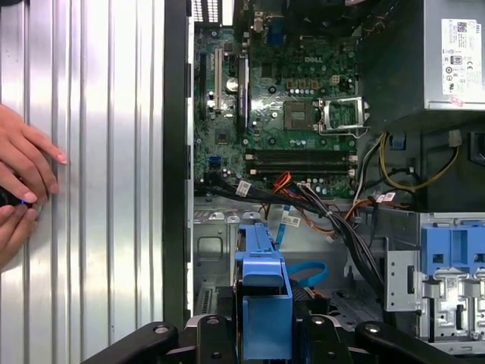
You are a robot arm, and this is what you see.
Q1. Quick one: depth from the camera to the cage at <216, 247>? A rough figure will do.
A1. 44 cm.

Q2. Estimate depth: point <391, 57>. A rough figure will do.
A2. 36 cm.

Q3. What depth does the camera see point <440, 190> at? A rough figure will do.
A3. 41 cm.

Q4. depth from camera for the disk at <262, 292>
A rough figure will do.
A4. 13 cm.

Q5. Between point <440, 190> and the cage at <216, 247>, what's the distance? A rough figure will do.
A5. 32 cm.

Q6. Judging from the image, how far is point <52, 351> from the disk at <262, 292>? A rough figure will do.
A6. 46 cm.

